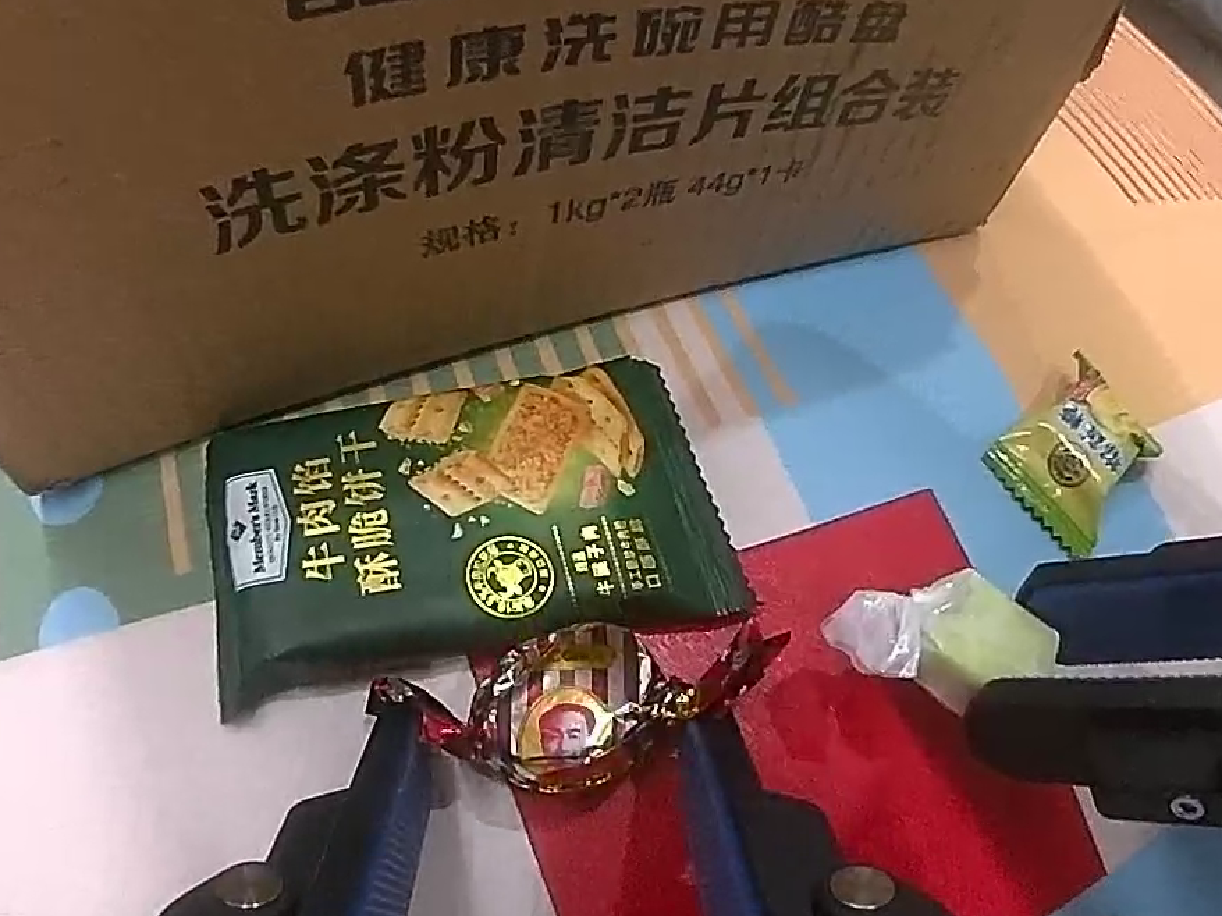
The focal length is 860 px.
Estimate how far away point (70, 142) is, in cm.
8.4
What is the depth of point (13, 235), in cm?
9.0
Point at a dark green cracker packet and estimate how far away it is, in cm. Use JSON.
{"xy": [421, 528], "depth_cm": 13.6}
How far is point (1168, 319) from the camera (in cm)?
19.4
